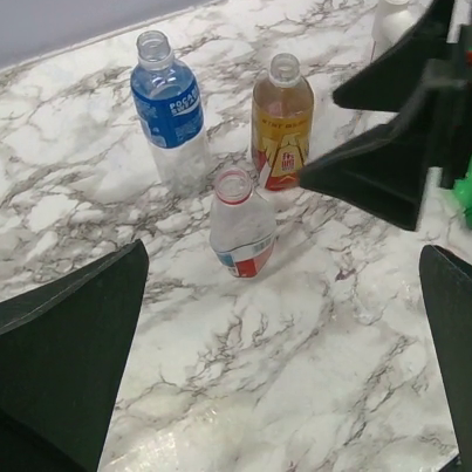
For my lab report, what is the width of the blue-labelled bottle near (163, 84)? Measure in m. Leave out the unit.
0.059

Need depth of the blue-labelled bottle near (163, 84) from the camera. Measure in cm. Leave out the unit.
42.1

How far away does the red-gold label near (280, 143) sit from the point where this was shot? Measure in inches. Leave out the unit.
19.3

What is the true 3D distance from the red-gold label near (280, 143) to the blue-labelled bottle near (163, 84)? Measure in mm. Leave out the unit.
133

